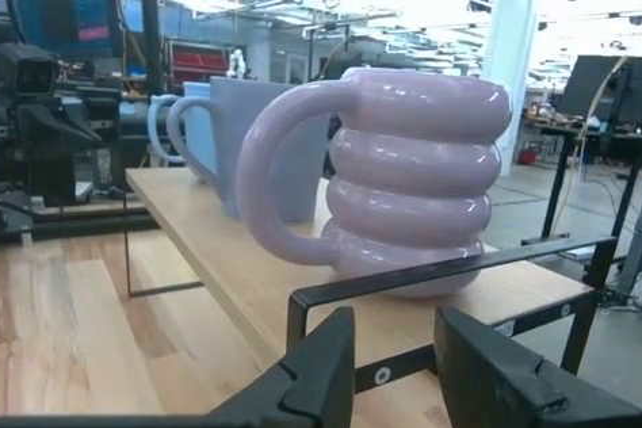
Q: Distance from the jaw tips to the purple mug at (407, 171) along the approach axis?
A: ~10.1 centimetres
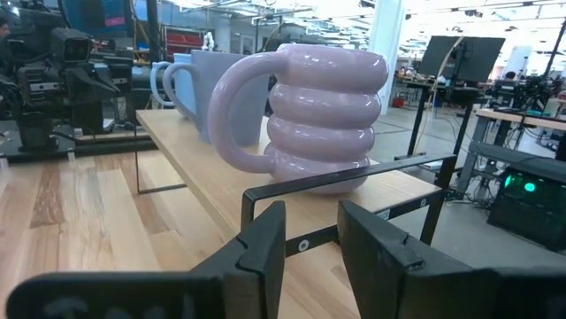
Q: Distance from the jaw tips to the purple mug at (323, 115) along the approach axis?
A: ~10.0 centimetres
